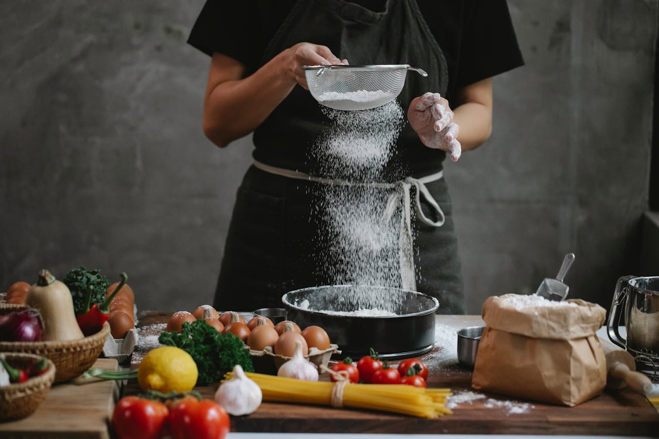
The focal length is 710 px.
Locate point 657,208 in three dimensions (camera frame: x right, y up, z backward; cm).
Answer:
(162, 5, -351)

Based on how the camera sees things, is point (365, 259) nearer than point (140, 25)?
Yes

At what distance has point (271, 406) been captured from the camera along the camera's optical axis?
4.29 feet

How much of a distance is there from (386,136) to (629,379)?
3.55 feet

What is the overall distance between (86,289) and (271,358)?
407 millimetres

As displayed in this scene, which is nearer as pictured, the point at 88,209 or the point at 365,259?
the point at 365,259

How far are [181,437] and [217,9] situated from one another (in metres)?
1.49

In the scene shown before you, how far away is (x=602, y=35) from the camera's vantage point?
3422mm

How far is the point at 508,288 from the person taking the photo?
3635 mm

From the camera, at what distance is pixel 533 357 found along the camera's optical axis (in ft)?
4.41

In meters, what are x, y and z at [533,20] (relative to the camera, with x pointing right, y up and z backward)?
(1.00, 0.97, -3.47)

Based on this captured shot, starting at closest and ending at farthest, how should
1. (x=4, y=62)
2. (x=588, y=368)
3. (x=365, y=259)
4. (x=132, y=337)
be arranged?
(x=588, y=368), (x=132, y=337), (x=365, y=259), (x=4, y=62)

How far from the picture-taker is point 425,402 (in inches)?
49.6

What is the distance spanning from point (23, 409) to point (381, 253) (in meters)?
1.21

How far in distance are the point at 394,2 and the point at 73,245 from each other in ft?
6.88

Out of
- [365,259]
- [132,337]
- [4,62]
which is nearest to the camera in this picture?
[132,337]

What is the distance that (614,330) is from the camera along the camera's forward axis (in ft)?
5.24

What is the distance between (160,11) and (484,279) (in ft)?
6.83

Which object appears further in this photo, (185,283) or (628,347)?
(185,283)

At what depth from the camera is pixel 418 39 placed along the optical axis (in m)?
2.25

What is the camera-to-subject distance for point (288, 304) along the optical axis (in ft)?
5.45

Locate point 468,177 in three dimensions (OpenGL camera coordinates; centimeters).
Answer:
(70, 21, -356)

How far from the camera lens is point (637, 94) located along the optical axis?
11.3 feet
